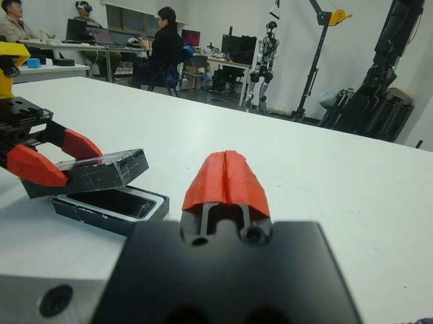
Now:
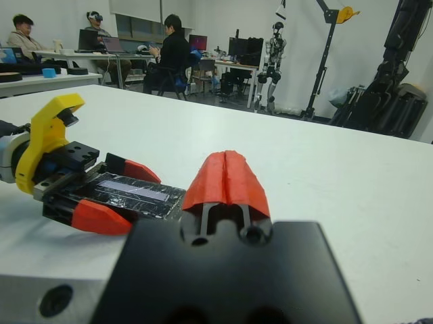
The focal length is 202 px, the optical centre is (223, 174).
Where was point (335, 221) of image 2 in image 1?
[326, 224]
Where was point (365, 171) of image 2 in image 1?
[355, 174]
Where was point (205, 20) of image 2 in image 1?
[198, 15]
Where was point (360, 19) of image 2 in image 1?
[352, 23]
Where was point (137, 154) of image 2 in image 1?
hidden
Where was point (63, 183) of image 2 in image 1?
moved
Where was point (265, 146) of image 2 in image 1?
[257, 147]
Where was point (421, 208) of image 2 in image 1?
[409, 213]
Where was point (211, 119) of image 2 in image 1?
[203, 117]
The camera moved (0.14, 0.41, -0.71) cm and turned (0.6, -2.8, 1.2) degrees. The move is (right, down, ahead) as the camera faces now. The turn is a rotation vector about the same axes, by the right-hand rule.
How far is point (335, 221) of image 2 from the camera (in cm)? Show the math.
Same point in image 1: (326, 224)
Lens distortion: small
With the camera's turn undone = (326, 224) rotated by (-0.6, 2.8, -1.2) degrees = (340, 225)
Parallax in x = 340 - 335 = 5 px, too small to triangulate
Depth ~ 23.6 cm
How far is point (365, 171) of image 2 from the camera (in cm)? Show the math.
Same point in image 1: (355, 174)
Lens distortion: small
With the camera's turn undone = (355, 174) rotated by (-0.6, 2.8, -1.2) degrees = (370, 173)
Parallax in x = 370 - 365 = 5 px, too small to triangulate
Depth ~ 34.3 cm
